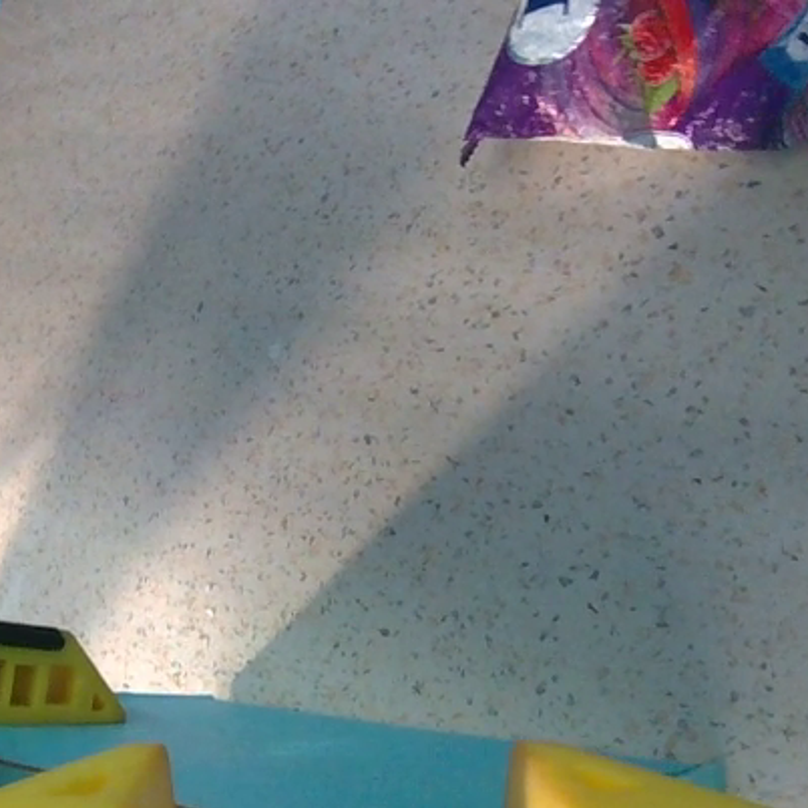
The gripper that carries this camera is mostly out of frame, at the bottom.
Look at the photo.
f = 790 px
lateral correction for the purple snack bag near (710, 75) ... right
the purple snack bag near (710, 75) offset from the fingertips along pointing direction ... 18.6 cm
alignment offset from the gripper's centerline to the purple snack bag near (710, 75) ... right: 10.8 cm, then up: 8.0 cm
